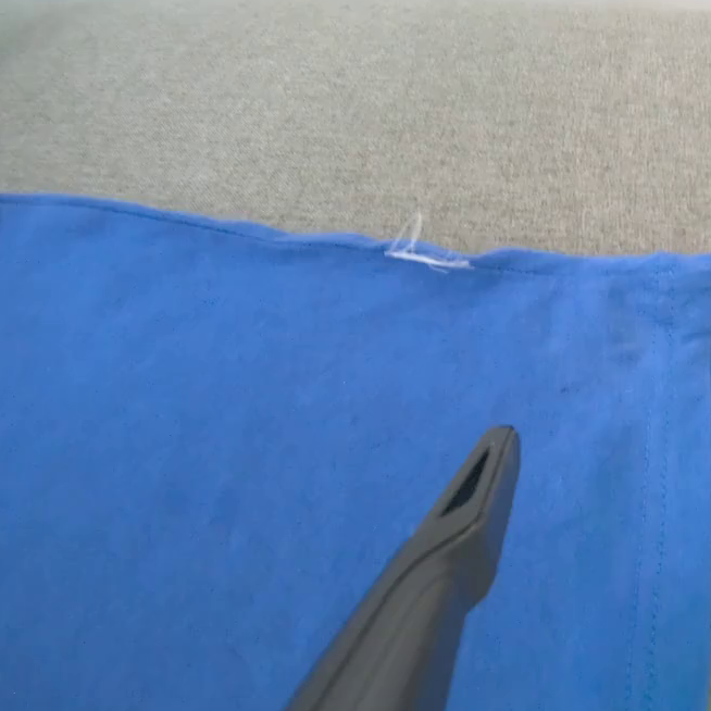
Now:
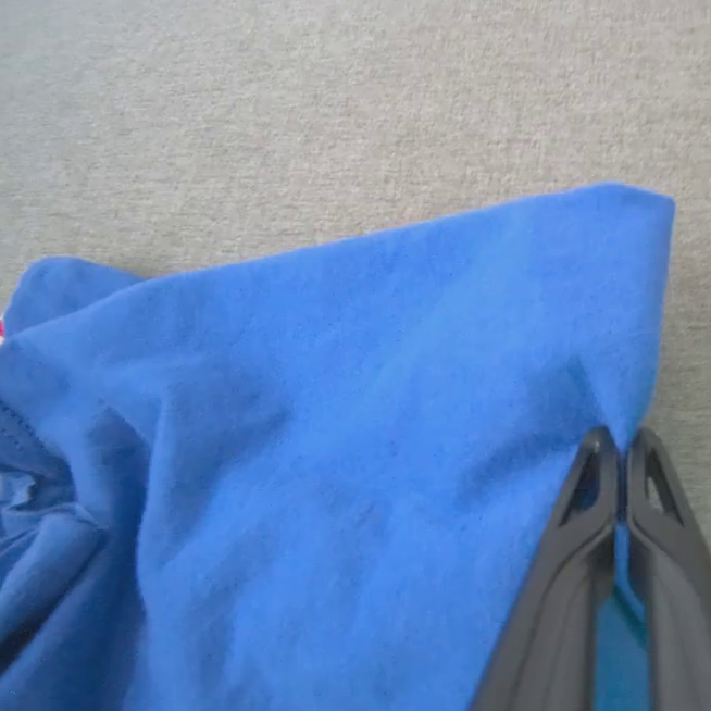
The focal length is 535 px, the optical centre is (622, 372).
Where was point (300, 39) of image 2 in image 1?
[92, 95]
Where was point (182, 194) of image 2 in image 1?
out of view
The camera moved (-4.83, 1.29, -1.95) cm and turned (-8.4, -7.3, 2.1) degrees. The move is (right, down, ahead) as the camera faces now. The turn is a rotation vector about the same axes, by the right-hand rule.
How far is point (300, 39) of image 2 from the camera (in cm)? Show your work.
In image 1: (92, 95)
Lens distortion: too large to triangulate
Depth by eye ~ 22.9 cm
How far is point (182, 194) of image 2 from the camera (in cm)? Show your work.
In image 1: out of view, so can't triangulate
Depth by eye ~ 20.0 cm
